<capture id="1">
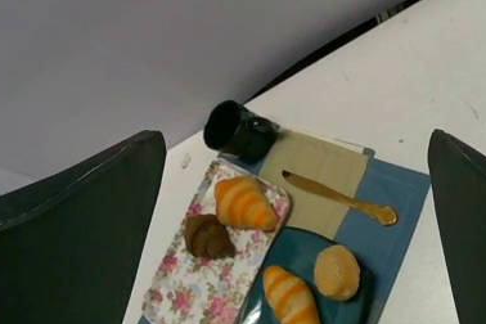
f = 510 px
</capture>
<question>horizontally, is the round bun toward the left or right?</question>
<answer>right</answer>
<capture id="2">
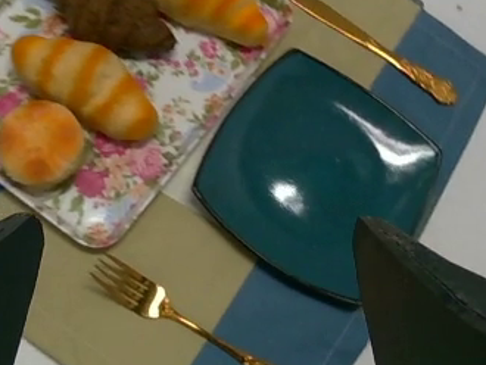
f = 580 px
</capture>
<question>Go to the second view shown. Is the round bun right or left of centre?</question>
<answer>left</answer>
